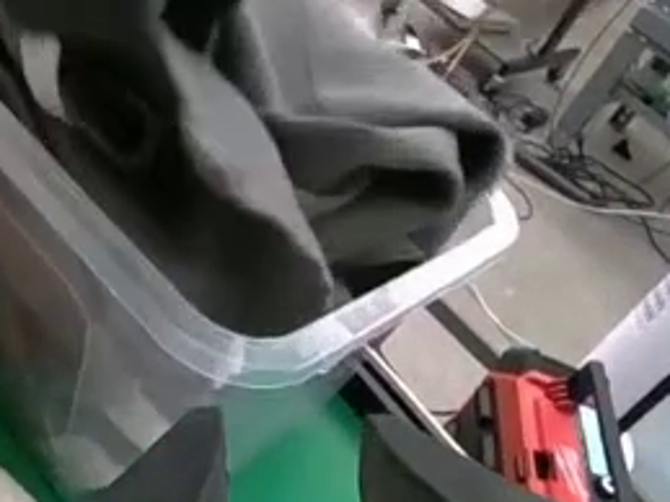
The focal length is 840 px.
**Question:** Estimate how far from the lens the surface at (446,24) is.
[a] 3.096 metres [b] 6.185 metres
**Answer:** [a]

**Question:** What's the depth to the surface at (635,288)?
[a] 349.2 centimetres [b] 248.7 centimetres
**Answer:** [b]

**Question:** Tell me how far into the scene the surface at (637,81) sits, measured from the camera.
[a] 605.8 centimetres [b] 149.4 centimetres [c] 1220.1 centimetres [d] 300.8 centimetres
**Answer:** [d]

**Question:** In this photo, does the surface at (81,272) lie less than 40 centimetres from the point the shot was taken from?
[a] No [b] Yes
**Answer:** [b]

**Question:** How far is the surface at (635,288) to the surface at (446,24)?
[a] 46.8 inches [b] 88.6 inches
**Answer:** [a]

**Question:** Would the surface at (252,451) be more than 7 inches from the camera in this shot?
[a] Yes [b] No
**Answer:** [a]

